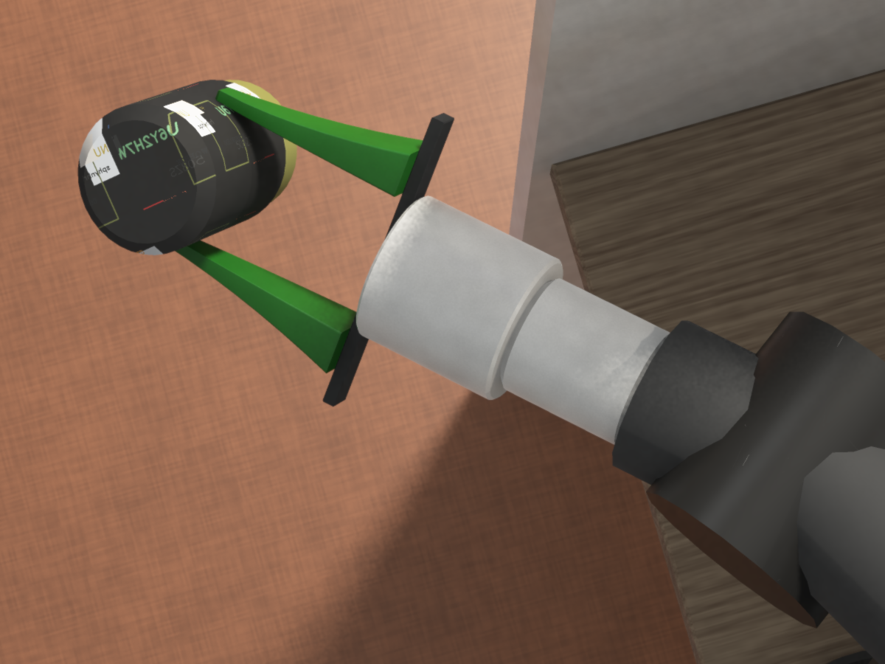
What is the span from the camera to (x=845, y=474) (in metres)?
1.26

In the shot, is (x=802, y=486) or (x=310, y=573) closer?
(x=802, y=486)

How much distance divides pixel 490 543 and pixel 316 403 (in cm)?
16.5

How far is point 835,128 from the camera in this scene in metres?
1.60

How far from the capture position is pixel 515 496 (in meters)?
2.38

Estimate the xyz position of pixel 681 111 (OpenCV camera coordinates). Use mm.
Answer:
(116, -107, 1563)

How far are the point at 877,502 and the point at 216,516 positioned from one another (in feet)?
3.89

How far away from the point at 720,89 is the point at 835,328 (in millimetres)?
281

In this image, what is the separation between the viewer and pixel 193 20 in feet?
7.98

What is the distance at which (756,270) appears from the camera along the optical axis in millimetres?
1592

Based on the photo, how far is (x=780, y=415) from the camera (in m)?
1.27

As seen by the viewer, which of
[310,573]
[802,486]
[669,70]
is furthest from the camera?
[310,573]

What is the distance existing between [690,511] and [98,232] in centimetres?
120.1

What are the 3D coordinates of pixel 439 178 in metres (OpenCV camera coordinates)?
(-0.002, -0.115, 2.415)

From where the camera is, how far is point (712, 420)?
1.28 m

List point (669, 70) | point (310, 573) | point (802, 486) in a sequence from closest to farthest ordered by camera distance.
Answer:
point (802, 486) < point (669, 70) < point (310, 573)

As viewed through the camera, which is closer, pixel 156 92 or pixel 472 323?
pixel 472 323

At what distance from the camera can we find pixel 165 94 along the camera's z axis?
1.36 metres

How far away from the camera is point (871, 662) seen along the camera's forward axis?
1455mm

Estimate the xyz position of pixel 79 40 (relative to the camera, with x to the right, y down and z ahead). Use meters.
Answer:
(-0.274, -0.220, 2.430)

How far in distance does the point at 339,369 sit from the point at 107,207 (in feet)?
0.39

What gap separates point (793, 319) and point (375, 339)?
0.17 meters
